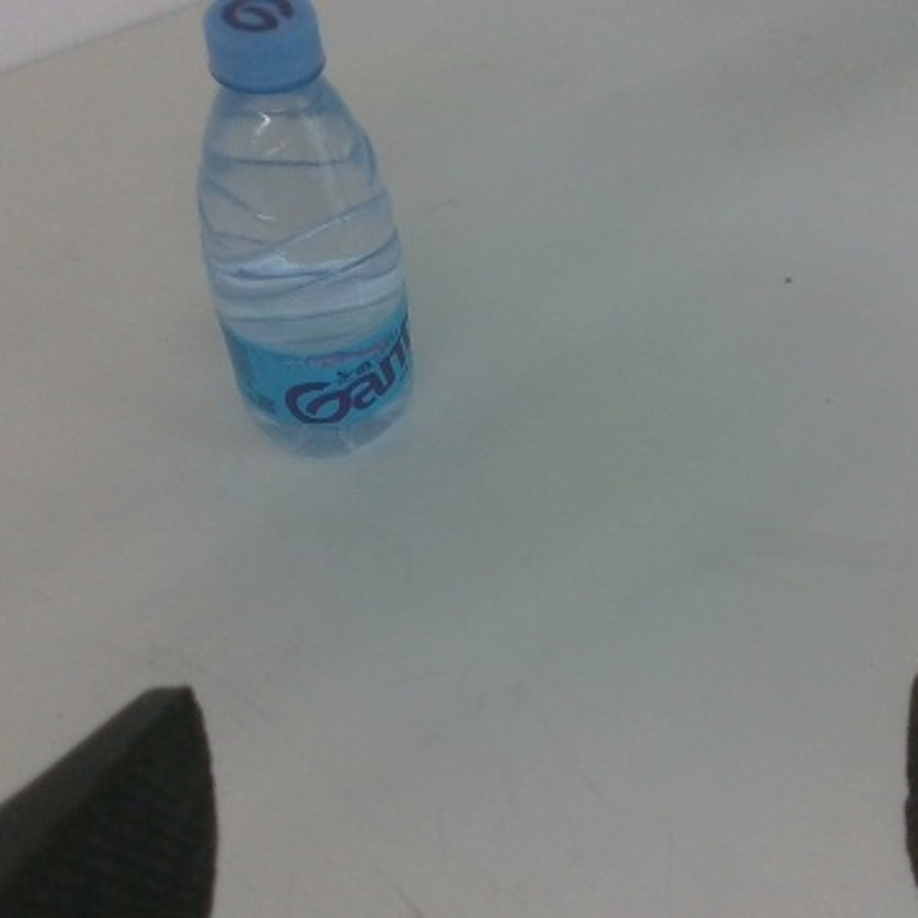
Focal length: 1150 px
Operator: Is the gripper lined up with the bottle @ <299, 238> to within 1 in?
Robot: No
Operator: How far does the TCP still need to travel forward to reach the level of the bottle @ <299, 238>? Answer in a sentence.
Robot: For the fingertips to be even with the bottle @ <299, 238>, the arm must advance 9.6 in.
